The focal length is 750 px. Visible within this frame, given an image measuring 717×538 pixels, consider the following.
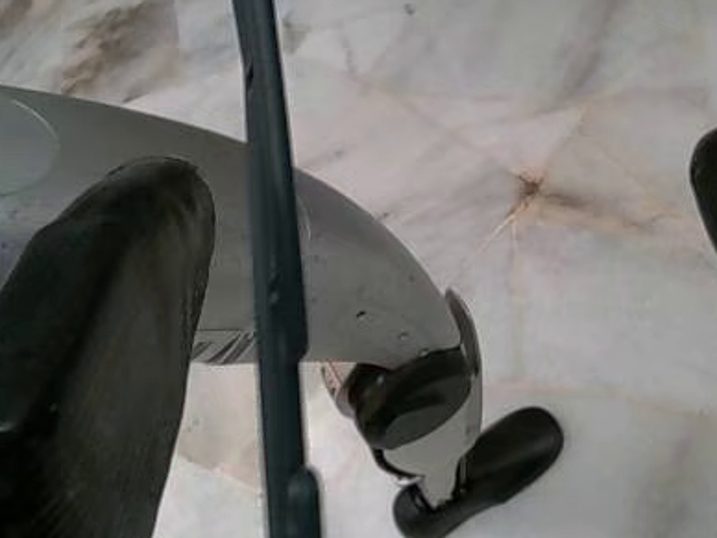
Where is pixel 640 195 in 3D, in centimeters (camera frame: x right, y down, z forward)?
(33.0, -8.8, 85.0)

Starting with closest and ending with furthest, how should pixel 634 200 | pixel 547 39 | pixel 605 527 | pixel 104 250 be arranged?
pixel 104 250 < pixel 605 527 < pixel 634 200 < pixel 547 39

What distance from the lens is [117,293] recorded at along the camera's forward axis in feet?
0.230

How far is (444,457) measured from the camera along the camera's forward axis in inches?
22.07

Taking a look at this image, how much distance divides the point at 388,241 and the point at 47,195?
19.9 centimetres

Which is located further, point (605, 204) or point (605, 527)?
point (605, 204)

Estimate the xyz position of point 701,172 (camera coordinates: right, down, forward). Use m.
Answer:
(0.047, -0.013, 0.099)

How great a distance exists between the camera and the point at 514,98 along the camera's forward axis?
101.0 cm

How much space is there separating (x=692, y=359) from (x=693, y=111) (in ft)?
1.054

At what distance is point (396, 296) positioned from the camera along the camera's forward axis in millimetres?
401

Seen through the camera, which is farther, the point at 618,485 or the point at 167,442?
the point at 618,485

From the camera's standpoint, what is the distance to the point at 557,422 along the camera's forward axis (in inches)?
29.81

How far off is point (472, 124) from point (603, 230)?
266 mm

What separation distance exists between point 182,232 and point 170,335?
1.4 centimetres

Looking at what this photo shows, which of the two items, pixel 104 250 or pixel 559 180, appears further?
pixel 559 180

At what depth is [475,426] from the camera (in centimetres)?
58.5

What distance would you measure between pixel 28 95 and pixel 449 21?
100.0cm

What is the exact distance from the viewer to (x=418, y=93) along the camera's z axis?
3.627 ft

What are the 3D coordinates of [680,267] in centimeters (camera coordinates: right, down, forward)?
(34.8, -0.3, 78.6)

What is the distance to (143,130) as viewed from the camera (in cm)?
27.6

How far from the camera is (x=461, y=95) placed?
1.063 meters

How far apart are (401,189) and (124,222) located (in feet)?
3.132

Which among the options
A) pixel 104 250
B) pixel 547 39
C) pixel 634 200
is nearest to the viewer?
pixel 104 250
